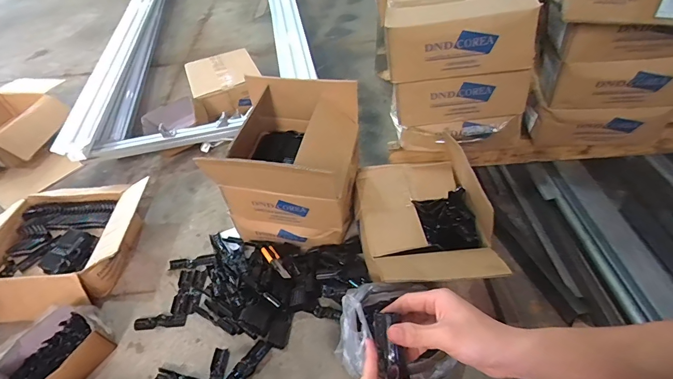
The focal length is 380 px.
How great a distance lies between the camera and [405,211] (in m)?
0.98

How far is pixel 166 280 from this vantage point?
1067 millimetres

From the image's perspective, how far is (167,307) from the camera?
1.01 meters

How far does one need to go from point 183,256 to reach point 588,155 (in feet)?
4.02

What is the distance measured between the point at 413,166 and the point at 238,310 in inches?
24.09

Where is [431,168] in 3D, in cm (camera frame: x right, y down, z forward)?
(27.1, -6.0, 108.7)

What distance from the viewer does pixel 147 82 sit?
1.81 meters

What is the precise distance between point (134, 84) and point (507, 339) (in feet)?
5.70

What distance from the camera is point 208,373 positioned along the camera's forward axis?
2.895 ft

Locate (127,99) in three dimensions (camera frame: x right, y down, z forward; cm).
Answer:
(-84.1, -36.2, 153.5)

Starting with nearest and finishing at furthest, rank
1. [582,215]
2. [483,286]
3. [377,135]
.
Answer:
1. [483,286]
2. [582,215]
3. [377,135]

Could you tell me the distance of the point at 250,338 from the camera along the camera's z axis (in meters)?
0.92

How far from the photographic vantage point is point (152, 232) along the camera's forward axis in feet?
3.95

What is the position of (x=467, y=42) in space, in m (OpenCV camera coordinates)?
(0.280, -0.314, 0.815)

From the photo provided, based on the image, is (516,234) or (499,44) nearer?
(499,44)

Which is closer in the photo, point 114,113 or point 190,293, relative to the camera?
point 190,293

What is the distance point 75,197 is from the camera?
45.70 inches

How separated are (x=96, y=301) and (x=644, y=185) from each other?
1.57 metres

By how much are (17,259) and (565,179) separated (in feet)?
5.14

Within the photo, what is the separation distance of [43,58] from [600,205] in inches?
105.71

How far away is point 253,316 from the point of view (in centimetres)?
90.5

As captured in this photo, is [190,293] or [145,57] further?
[145,57]

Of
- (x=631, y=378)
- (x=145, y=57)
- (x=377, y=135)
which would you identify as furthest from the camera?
(x=145, y=57)
